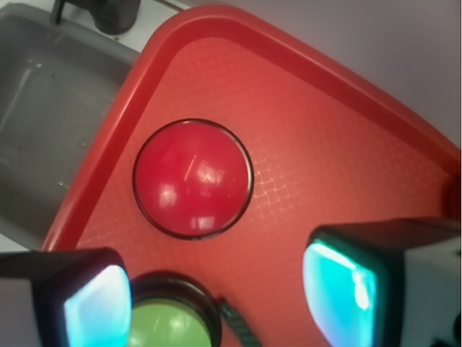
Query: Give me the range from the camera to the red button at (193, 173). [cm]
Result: Approximately 14.7 cm.
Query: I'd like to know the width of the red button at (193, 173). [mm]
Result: Approximately 76 mm.
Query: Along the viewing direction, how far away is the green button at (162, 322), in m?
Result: Approximately 0.143 m.
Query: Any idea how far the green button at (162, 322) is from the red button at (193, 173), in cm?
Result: Approximately 9.4 cm.
